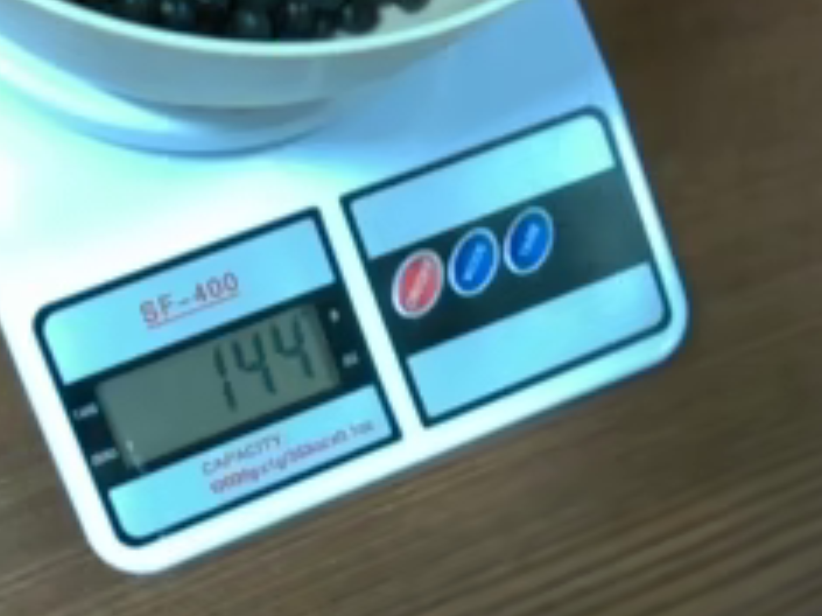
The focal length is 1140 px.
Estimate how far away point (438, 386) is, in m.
0.260
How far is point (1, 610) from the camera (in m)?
0.258
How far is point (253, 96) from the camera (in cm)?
19.8
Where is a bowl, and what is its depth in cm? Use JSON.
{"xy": [50, 29], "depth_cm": 17.4}
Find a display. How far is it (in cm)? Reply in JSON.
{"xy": [253, 372], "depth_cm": 25.2}
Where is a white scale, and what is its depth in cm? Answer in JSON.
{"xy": [306, 306], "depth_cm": 25.3}
